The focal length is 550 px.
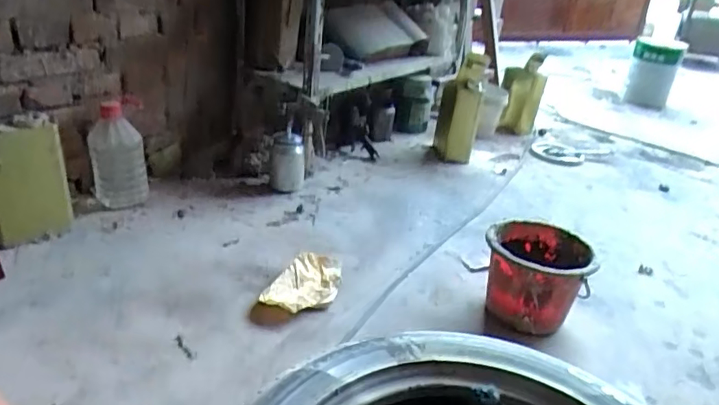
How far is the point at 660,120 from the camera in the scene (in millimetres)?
2509

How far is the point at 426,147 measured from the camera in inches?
72.80

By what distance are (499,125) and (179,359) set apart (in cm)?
149.8

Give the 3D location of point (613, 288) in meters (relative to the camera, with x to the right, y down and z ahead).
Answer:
(0.567, 0.193, 1.227)

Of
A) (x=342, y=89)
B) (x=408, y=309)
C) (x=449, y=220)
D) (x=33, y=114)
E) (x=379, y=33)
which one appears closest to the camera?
(x=408, y=309)

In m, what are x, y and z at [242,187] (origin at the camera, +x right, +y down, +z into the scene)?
(-0.340, -0.043, 1.592)

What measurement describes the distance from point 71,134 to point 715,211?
182.9 centimetres

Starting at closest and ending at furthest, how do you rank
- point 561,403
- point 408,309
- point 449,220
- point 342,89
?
point 561,403 < point 408,309 < point 449,220 < point 342,89

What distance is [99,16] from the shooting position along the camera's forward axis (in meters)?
1.348

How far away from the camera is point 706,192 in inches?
70.83

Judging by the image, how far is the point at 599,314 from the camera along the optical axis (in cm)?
113.8

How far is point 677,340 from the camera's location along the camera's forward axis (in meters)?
1.104

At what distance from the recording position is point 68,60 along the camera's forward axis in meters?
1.301

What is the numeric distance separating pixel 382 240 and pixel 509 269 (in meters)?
0.400

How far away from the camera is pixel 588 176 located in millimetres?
1748

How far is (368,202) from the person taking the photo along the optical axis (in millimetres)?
1522

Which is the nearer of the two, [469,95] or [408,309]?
[408,309]

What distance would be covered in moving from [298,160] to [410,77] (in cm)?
54.1

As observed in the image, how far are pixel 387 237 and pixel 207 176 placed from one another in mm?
583

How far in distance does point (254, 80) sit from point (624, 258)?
1194 millimetres

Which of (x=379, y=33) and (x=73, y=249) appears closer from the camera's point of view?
(x=73, y=249)

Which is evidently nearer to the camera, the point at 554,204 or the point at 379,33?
the point at 554,204

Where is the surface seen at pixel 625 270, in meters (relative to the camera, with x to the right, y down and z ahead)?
(0.629, 0.160, 1.298)
